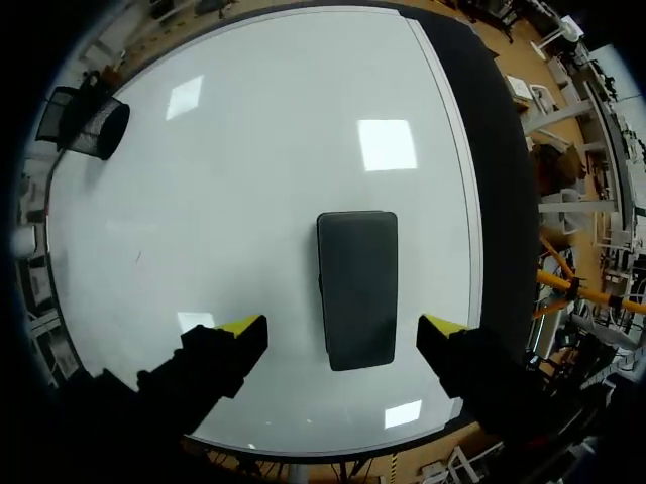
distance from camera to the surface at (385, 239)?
125 millimetres
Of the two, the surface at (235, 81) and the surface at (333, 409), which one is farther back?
The surface at (333, 409)
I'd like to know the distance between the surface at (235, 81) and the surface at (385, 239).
199 millimetres
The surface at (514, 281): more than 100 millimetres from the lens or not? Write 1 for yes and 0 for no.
1
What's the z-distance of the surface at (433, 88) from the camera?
153 millimetres
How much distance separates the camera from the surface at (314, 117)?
151 millimetres
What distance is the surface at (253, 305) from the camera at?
161 millimetres
